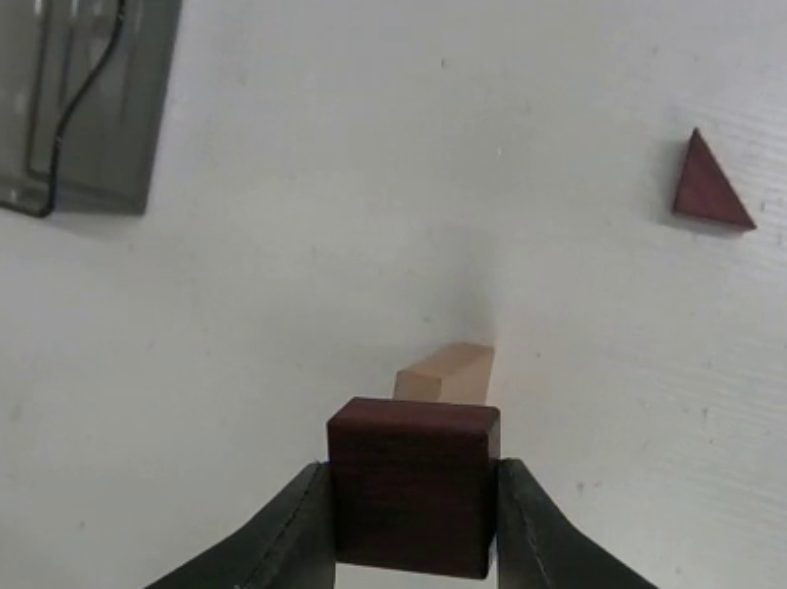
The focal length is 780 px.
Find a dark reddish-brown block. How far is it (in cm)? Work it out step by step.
Pixel: (415, 470)
Edge pixels: (405, 568), (415, 403)
Apparent size = √((415 − 405)² + (568 − 403)²) = 165 px
Real size ≈ 3.1 cm
Distance = focal length × real size ÷ apparent size = 780 × 3.1 ÷ 165 = 14.7 cm
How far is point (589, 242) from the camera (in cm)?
30.4
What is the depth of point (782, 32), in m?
0.28
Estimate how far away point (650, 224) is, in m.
0.30
